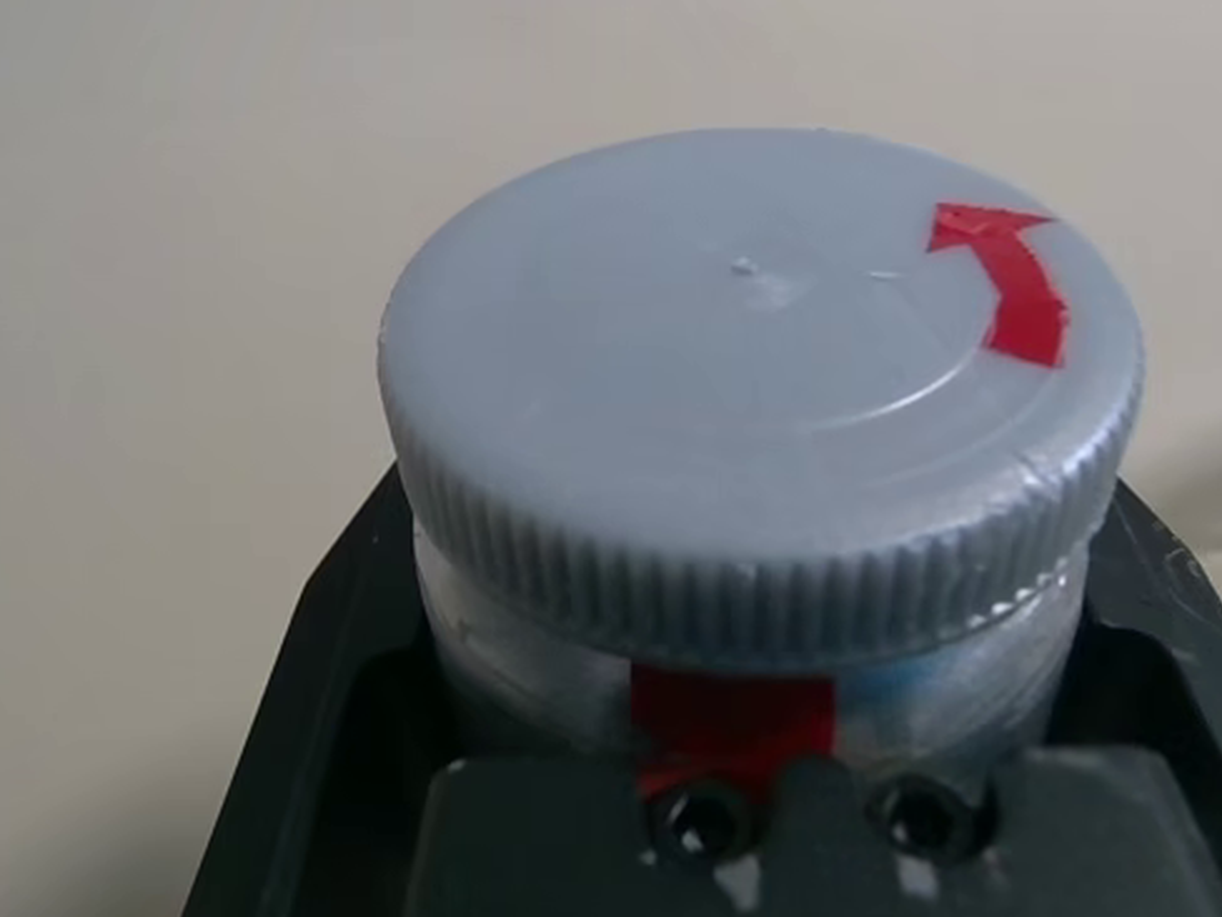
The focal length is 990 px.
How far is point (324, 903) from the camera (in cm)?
6.6
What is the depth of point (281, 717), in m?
0.073
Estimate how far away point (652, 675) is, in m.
0.066
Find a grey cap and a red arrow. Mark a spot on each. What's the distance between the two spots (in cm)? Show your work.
Grey cap: pixel (747, 399), depth ≈ 6.6 cm
Red arrow: pixel (1032, 314), depth ≈ 7.2 cm
Gap in the image plane ≈ 2.2 cm
Depth gap = 7.2 − 6.6 = 0.6 cm
Straight-line distance = √(gap in the image plane² + depth gap²) = √(2.2² + 0.6²) = 2.3 cm
